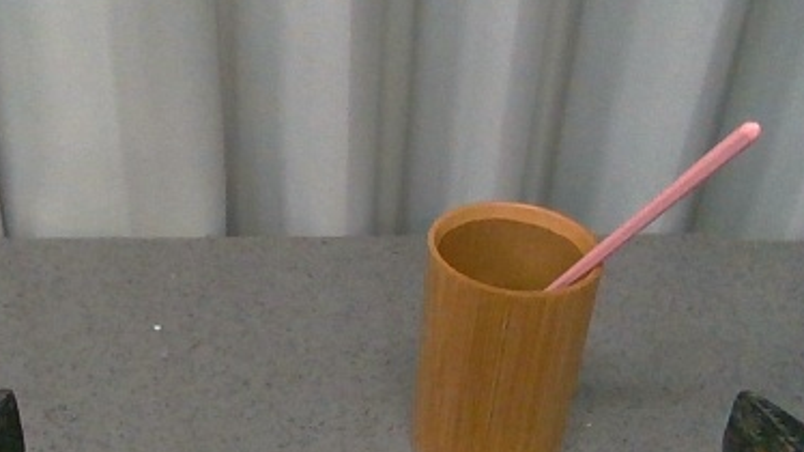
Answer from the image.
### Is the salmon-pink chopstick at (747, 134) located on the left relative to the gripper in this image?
no

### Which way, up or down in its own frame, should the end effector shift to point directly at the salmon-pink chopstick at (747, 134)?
down

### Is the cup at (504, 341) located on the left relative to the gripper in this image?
no

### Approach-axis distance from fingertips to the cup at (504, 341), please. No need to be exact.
23 cm

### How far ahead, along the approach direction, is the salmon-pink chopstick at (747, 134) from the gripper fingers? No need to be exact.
22 cm

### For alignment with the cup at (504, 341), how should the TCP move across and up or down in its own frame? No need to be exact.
right: 9 cm / down: 17 cm

